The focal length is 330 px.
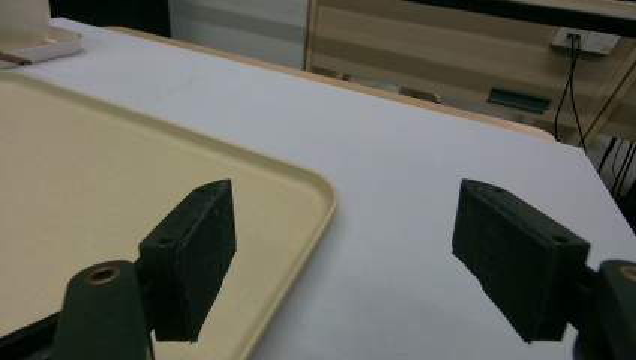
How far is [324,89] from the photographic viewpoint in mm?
420

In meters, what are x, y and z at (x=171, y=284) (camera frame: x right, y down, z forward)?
(-0.030, 0.021, 0.066)

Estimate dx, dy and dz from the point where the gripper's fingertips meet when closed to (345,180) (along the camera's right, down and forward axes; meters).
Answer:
(0.013, -0.006, 0.144)

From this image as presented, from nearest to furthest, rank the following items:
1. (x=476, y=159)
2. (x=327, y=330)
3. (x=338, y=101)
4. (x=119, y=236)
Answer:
1. (x=327, y=330)
2. (x=119, y=236)
3. (x=476, y=159)
4. (x=338, y=101)

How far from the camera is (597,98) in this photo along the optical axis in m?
1.179

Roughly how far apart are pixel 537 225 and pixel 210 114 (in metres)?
0.306

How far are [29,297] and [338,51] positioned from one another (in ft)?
4.819

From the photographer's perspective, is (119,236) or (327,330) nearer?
(327,330)

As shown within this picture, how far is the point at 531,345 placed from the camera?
157 millimetres

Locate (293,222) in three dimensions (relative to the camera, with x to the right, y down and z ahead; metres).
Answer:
(-0.015, 0.027, 0.206)

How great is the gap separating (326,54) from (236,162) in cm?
135.7

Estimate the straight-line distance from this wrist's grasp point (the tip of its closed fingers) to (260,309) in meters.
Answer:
0.078

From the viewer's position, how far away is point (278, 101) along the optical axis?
14.57 inches

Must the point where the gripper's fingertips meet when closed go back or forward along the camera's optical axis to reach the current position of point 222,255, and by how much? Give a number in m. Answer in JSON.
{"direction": "back", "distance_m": 0.022}

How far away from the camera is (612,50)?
3.584 ft

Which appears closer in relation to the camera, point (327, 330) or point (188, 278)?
point (188, 278)

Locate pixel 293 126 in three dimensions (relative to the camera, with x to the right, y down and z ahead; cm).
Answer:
(-2.4, -5.2, 32.3)

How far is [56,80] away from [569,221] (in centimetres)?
50.3

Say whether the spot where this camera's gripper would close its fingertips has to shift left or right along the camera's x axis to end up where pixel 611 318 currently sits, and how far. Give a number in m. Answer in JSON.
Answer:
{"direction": "right", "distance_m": 0.042}

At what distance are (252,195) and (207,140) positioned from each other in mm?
72

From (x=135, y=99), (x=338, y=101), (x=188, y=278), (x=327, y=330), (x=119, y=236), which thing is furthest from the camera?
(x=338, y=101)

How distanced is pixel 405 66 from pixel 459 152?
1.184 metres

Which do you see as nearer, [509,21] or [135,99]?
[135,99]

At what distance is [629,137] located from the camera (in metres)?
1.204

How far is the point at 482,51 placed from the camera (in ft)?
4.103

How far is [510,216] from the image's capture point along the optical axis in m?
0.078

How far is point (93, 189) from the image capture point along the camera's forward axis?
212 mm
